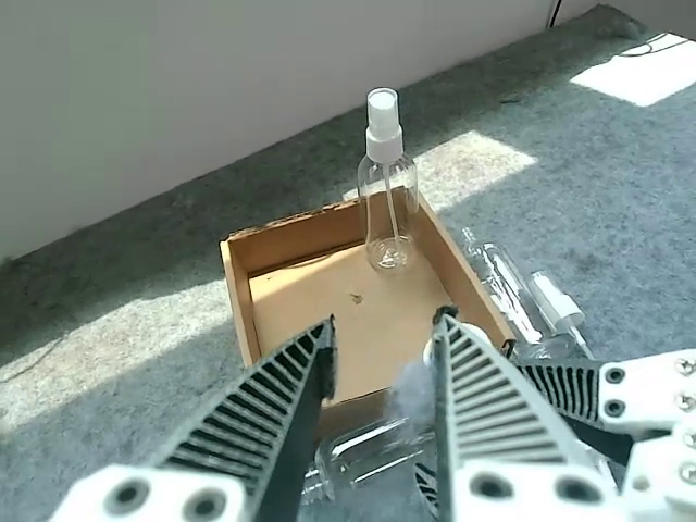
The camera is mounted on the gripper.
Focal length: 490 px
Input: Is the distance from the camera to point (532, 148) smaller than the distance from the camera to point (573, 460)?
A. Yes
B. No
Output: B
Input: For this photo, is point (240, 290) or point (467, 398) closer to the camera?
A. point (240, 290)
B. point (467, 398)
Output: B
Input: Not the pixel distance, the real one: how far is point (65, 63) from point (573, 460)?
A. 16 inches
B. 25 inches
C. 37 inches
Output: A
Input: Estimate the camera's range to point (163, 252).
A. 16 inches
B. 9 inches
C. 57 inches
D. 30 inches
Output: A
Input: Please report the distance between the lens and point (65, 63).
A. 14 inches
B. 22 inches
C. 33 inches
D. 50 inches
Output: A
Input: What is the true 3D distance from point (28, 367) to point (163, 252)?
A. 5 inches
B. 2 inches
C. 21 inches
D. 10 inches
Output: A
